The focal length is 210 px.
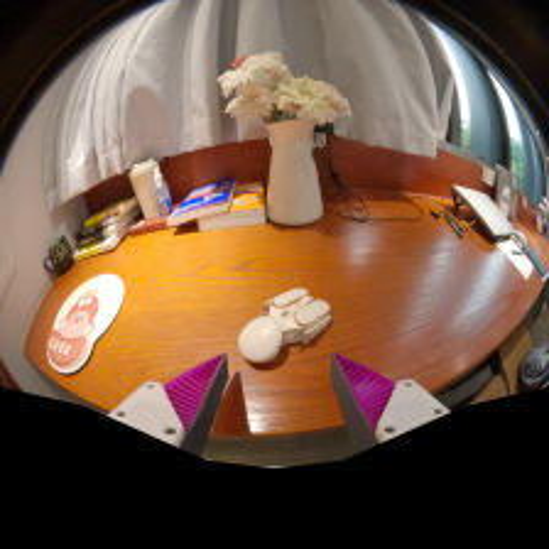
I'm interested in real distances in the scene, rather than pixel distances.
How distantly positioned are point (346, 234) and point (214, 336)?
310 millimetres

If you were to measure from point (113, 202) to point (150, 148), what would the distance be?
26.8 centimetres

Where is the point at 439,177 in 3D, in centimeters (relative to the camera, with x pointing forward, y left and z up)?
(56.8, -63.4, 37.0)

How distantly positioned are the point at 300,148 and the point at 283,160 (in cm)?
4.2

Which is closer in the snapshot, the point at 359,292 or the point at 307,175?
the point at 359,292

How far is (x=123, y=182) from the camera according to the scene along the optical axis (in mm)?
515

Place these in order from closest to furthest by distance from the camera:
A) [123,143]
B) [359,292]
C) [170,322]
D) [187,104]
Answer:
[170,322], [359,292], [123,143], [187,104]

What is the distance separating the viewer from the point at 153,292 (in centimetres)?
30.8

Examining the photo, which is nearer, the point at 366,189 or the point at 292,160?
the point at 292,160

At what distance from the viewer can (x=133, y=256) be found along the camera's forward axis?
0.41 metres

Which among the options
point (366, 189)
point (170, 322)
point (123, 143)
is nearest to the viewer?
point (170, 322)

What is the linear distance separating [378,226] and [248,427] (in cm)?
44.3

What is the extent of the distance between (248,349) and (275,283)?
12.8 cm

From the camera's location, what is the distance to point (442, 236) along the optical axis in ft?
1.28

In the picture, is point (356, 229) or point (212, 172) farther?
point (212, 172)

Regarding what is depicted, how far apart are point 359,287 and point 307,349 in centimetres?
12.3

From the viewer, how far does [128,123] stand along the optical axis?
0.32 m

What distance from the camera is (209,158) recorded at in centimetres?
53.6

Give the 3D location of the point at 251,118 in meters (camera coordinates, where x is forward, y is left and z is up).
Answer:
(0.307, 0.042, 0.276)

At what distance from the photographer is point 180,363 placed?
0.21m

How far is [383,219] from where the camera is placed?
1.484ft

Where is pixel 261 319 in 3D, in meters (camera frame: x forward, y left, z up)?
(0.214, 0.014, -0.047)

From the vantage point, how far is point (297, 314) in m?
0.22
